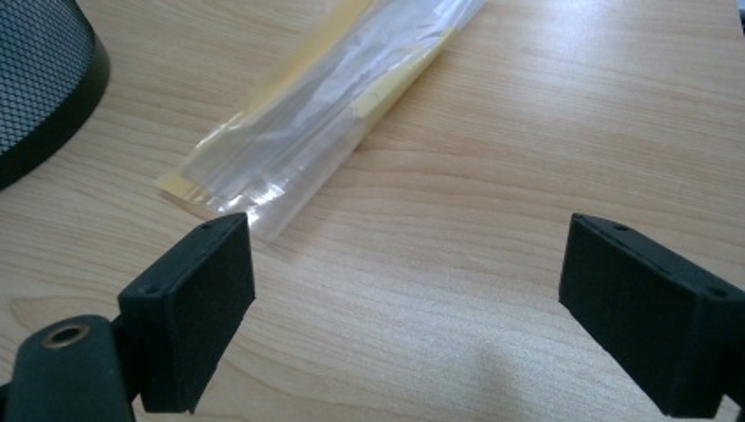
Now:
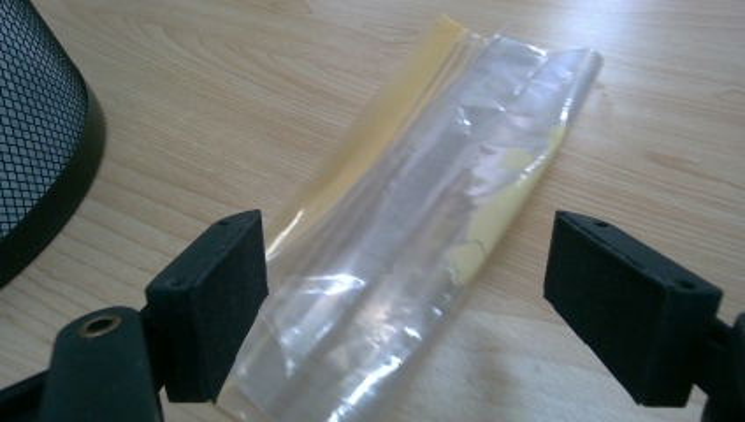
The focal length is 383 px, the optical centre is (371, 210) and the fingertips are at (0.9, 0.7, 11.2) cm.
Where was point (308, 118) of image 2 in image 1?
[265, 44]
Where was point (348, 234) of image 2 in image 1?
[293, 108]
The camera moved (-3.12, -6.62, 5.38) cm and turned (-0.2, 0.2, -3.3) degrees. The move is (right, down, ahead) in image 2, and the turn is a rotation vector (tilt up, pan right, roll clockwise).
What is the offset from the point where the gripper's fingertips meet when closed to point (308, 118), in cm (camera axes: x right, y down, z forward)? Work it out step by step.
Same point in image 1: (265, 44)
Lens distortion: small
Corrected for the turn = (265, 44) rotated by (0.2, -0.2, 3.3) degrees = (273, 36)
Disparity in y = 36 − 118 = -82 px
Pixels from centre = 36 − 210 = -174 px
Depth = (focal length × move down − pixels from centre × move ahead) / disparity = (383 × (-6.62) − (-174) × 5.38) / (-82) = (-2535.46 − (-936.12)) / (-82) = -1599.34 / (-82) = 19.5 cm
Right of the camera = (x − centre x) × depth / focal length = (308 − 371) × 19.5 / 383 = -3.2 cm
Down from the camera = (y − centre y) × depth / focal length = (118 − 210) × 19.5 / 383 = -4.7 cm
From the fingertips = (right, down, depth) − fingertips = (-3.2, -4.7, 19.5) − (0.9, 0.7, 11.2) = (-4.1, -5.4, 8.3) cm
Between the fingers? no
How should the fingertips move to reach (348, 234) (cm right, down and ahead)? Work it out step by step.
Same point in image 1: (293, 108)
Lens distortion: small
Corrected for the turn = (293, 108) rotated by (0.2, -0.2, 3.3) degrees = (298, 102)
Disparity in y = 102 − 234 = -132 px
Pixels from centre = 102 − 210 = -108 px
Depth = (focal length × move down − pixels from centre × move ahead) / disparity = (383 × (-6.62) − (-108) × 5.38) / (-132) = (-2535.46 − (-581.04)) / (-132) = -1954.42 / (-132) = 14.8 cm
Right of the camera = (x − centre x) × depth / focal length = (348 − 371) × 14.8 / 383 = -0.9 cm
Down from the camera = (y − centre y) × depth / focal length = (234 − 210) × 14.8 / 383 = 0.9 cm
From the fingertips = (right, down, depth) − fingertips = (-0.9, 0.9, 14.8) − (0.9, 0.7, 11.2) = (-1.8, 0.2, 3.6) cm
Between the fingers? no
